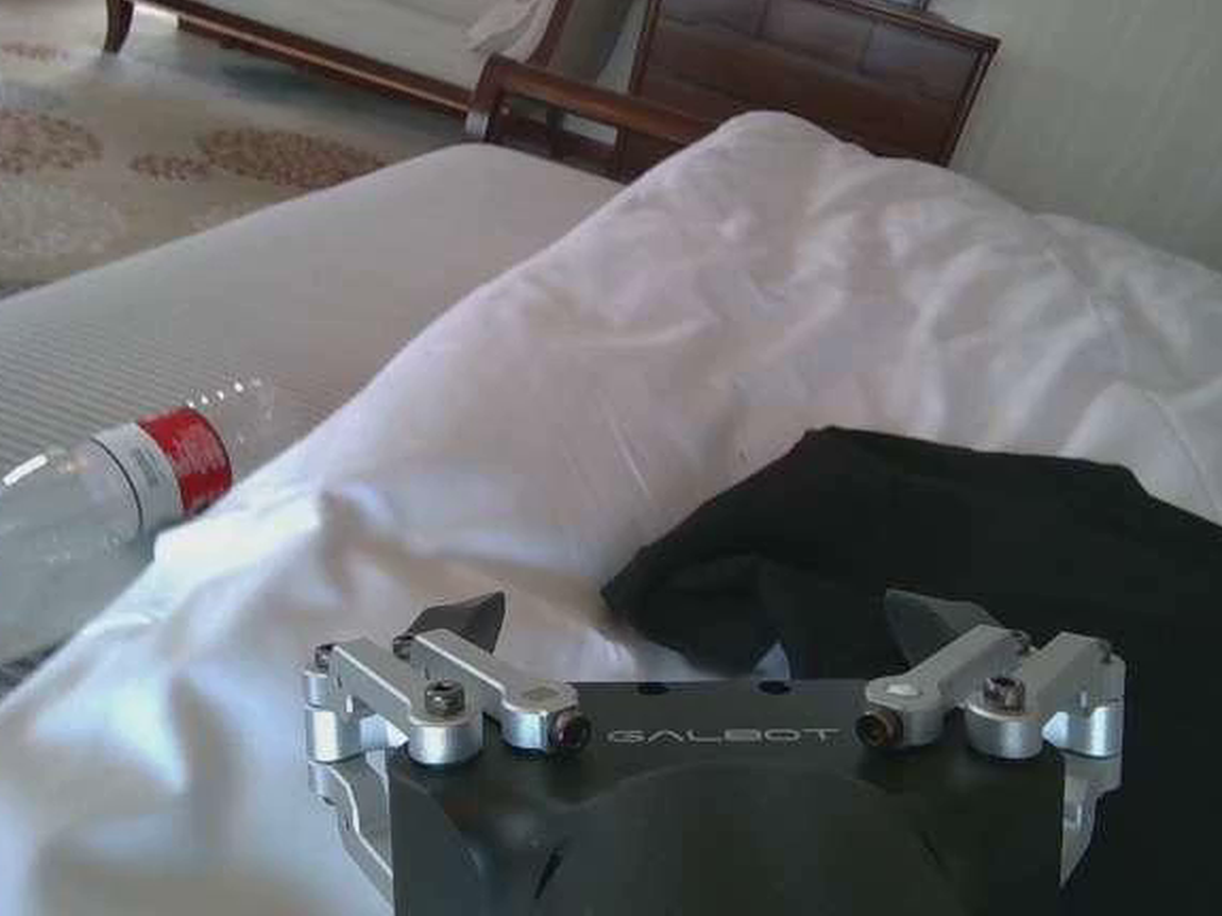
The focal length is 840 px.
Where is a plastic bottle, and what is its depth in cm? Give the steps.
Position in the image: (75, 502)
Edges: (88, 440), (138, 537)
Size in pixels = √((138 - 88)² + (537 - 440)²) = 109 px
True size ≈ 6.1 cm
Depth = focal length · true size / size in pixels = 840 · 6.1 / 109 = 47.0 cm
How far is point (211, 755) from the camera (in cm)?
19.3
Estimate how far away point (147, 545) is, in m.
0.477
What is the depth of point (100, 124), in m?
2.422
